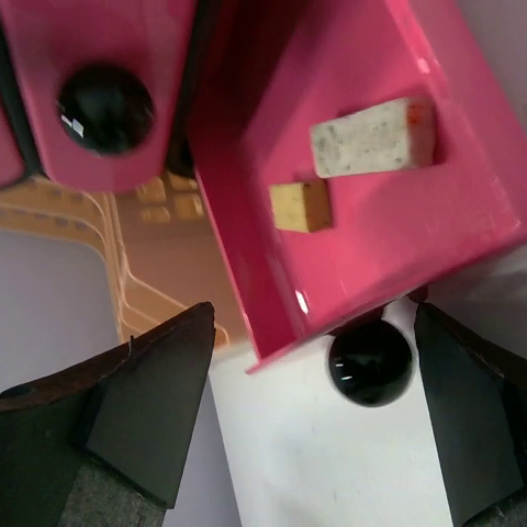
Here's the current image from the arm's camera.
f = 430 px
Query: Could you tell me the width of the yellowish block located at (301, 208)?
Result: 0.021 m
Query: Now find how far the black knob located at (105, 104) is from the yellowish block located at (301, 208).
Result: 0.081 m
